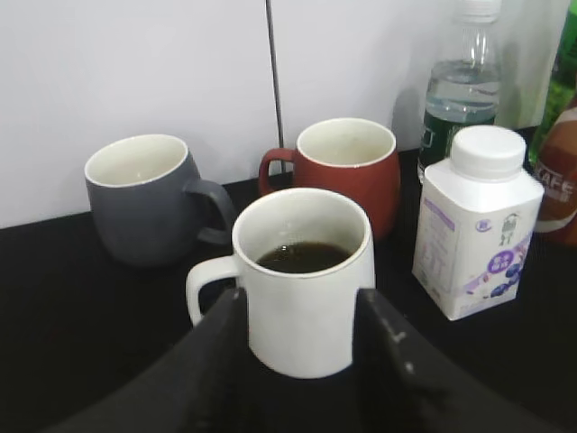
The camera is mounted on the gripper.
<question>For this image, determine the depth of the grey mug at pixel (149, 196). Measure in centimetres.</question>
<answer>approx. 32.0 cm</answer>
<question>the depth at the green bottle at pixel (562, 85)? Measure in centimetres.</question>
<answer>approx. 37.7 cm</answer>
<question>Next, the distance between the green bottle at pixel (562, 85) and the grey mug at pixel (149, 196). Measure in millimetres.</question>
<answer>approx. 349 mm</answer>
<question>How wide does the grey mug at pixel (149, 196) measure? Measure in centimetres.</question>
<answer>approx. 9.1 cm</answer>
